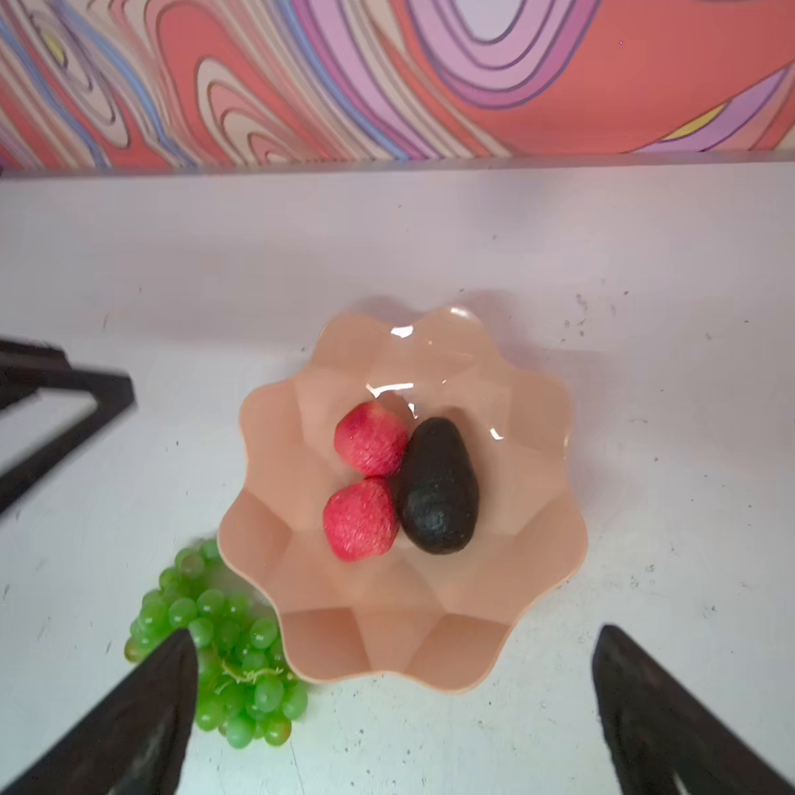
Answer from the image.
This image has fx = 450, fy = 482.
Along the camera's viewing axis, the peach fruit bowl is 30.7 centimetres out.
The span of the avocado from edge to edge is 5.7 centimetres.
In real life, the avocado is about 9.0 centimetres long.
From the image, the width of the peach fruit bowl is estimated at 23.9 centimetres.
The distance separating the peach fruit bowl located at (411,612) and the avocado located at (437,490) is roughly 8.2 centimetres.
Relative to the camera, the avocado sits at a depth of 29.9 centimetres.
